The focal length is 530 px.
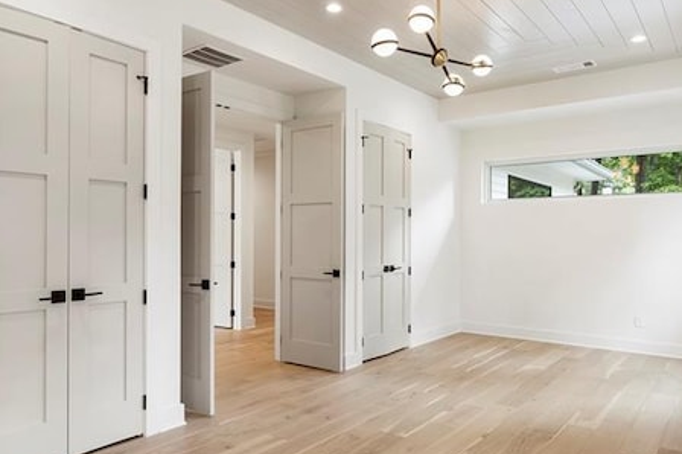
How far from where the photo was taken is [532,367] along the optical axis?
16.9 ft

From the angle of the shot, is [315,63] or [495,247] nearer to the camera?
[315,63]

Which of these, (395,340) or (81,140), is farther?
(395,340)

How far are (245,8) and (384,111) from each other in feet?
6.68

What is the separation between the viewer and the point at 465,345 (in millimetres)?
6281

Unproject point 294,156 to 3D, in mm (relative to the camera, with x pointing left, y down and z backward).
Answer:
(471, -732, -5563)

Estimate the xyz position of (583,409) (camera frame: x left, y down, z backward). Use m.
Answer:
(-1.85, 1.39, -3.90)

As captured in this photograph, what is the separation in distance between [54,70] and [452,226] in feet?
16.6

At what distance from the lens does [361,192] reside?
5.43 metres

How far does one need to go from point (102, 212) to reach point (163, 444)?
4.90 feet

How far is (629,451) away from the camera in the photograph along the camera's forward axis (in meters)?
3.10

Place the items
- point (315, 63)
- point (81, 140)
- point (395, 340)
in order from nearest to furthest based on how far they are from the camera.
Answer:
point (81, 140), point (315, 63), point (395, 340)

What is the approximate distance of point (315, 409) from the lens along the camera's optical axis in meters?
4.04

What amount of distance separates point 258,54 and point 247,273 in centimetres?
417

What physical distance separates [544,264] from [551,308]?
0.55m

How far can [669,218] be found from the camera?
219 inches

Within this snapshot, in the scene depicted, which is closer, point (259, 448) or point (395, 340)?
point (259, 448)

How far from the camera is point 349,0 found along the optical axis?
400 centimetres

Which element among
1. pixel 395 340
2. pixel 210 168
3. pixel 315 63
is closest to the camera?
pixel 210 168

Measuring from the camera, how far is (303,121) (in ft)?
17.9

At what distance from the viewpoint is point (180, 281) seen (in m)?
3.83

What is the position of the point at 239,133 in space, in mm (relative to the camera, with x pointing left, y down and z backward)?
(1424, -1328, -7691)

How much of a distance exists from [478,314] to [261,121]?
381cm
